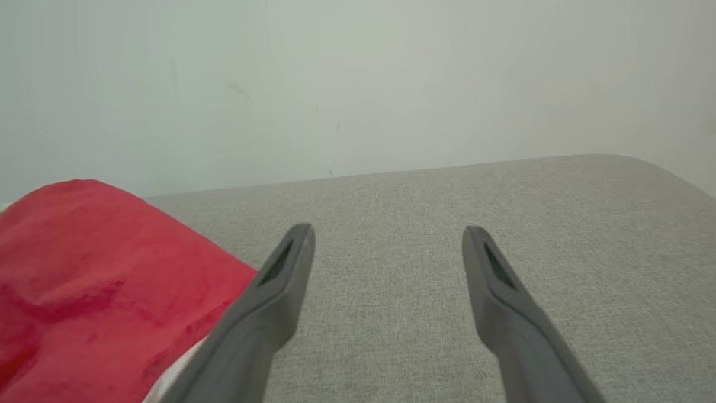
Tell me the distance between the camera and point (267, 299). [inches] 3.3
Compute the depth of the garment at (44, 304) in camera coordinates. [inches] 8.6
How far apart are point (535, 32) and the garment at (44, 304) in real space, point to point (inches)? 26.6
Depth check: is point (8, 365) in front of point (505, 126) from the camera's point of view? (Y/N) Y.
Distance between point (505, 126) and point (489, 114) please
[inches] 1.6
Could you estimate how far point (110, 343) is from the camera (inches)? 8.2
